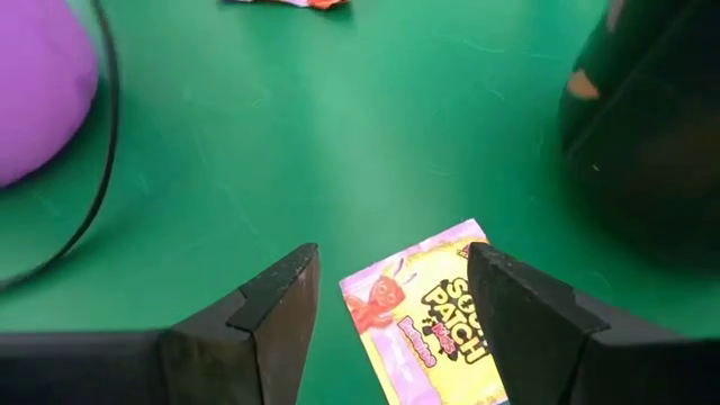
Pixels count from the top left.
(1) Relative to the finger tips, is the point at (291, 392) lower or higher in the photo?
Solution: Lower
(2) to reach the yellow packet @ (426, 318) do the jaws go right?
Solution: Yes
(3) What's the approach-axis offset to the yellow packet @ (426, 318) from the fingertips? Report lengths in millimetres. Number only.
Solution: 51
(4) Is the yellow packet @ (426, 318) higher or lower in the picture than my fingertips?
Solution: Lower
